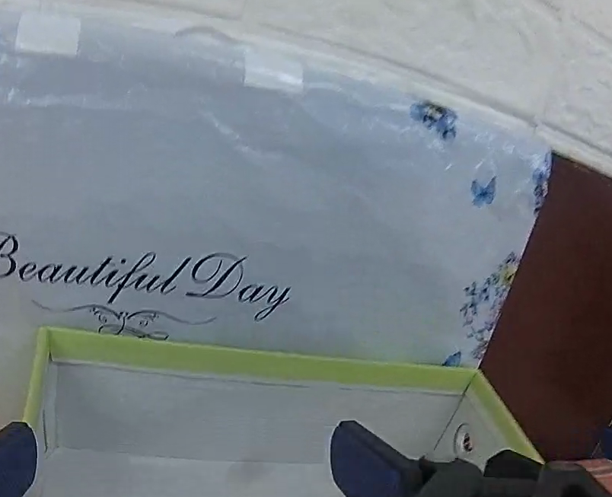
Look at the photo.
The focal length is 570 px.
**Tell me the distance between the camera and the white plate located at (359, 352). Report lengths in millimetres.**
Not in frame

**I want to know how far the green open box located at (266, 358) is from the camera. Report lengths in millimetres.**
315

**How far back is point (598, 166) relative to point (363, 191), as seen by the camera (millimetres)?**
73

